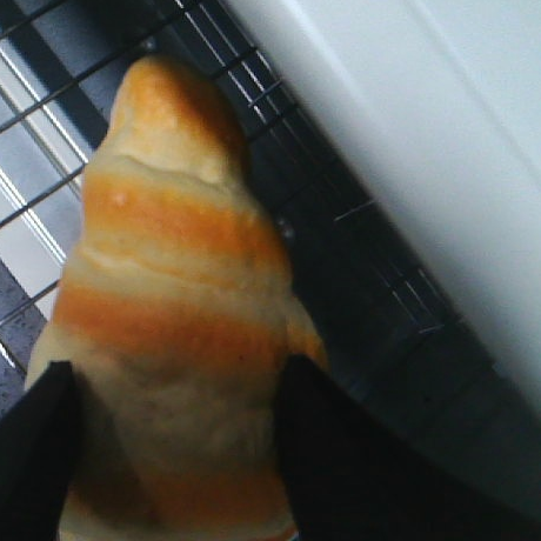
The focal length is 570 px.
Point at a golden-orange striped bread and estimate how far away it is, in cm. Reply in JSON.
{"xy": [177, 322], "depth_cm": 10.7}
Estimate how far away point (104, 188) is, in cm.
11.9
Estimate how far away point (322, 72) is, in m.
0.07
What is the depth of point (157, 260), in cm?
11.2
